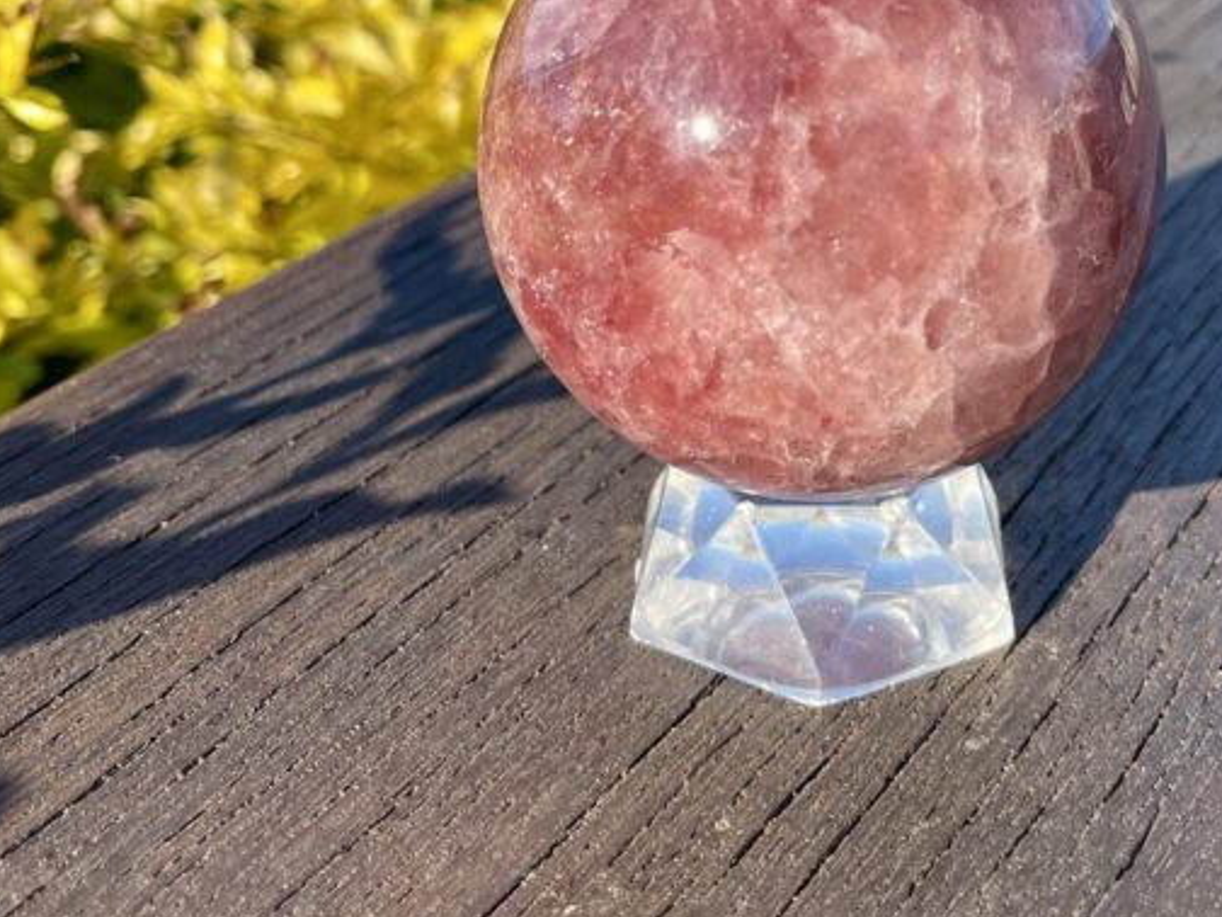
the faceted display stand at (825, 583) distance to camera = 27.1 cm.
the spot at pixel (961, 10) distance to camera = 24.2 cm.
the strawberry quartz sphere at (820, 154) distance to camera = 23.9 cm.
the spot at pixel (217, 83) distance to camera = 35.8 cm.
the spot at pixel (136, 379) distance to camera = 30.0 cm.
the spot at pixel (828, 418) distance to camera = 24.8 cm.
